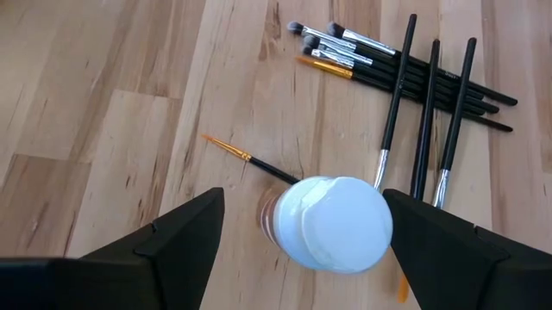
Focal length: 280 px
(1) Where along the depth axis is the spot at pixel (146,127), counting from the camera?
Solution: It's 174 mm away.
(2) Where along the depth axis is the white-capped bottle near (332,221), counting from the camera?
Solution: It's 77 mm away.
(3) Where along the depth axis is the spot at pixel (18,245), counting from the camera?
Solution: It's 152 mm away.
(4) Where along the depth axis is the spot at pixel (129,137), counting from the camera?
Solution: It's 172 mm away.
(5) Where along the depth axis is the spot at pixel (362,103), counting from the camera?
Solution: It's 197 mm away.
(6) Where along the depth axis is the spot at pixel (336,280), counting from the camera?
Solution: It's 170 mm away.
